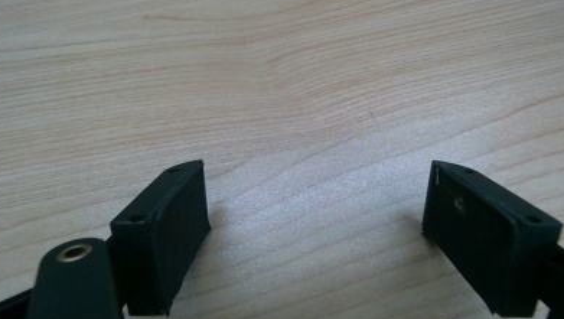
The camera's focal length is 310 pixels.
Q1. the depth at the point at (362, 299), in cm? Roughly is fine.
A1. 9

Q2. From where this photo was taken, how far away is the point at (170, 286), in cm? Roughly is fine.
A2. 7

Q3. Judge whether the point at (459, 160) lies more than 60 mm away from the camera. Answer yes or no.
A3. yes

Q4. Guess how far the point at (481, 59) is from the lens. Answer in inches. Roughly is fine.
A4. 6

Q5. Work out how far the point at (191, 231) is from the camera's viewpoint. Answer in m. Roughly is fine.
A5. 0.08

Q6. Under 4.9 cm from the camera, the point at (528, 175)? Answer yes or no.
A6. no

